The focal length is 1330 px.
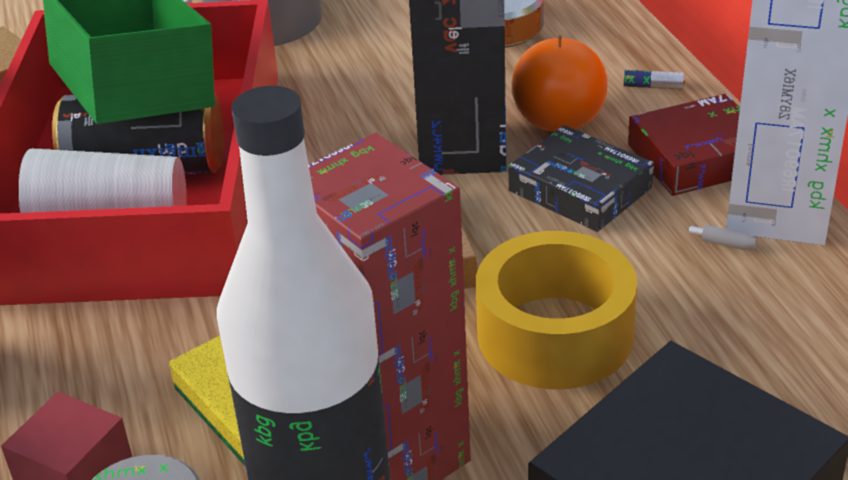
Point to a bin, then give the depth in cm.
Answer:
(133, 58), 96.2 cm

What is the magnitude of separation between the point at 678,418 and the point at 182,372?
311 mm

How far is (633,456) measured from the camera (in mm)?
755

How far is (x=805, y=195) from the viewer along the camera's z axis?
0.93 meters

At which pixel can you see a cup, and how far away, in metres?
(98,181), 0.952 metres

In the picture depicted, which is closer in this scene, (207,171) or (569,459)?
(569,459)

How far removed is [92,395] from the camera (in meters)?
0.87

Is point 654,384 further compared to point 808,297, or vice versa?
point 808,297

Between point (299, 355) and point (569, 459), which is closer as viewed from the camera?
point (299, 355)

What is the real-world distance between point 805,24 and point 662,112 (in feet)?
0.68

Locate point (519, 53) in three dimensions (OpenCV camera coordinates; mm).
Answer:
(85, -167, 1190)

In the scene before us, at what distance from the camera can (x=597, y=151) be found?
1.02 meters

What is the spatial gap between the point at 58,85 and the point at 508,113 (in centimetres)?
39.7

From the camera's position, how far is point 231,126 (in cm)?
111.3

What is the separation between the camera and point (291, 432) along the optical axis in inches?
25.53

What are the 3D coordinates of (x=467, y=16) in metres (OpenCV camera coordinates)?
(0.031, -0.161, 0.961)

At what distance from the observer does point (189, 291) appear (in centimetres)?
94.2

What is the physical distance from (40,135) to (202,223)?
0.28 metres

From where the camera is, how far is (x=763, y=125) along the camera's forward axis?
909 mm
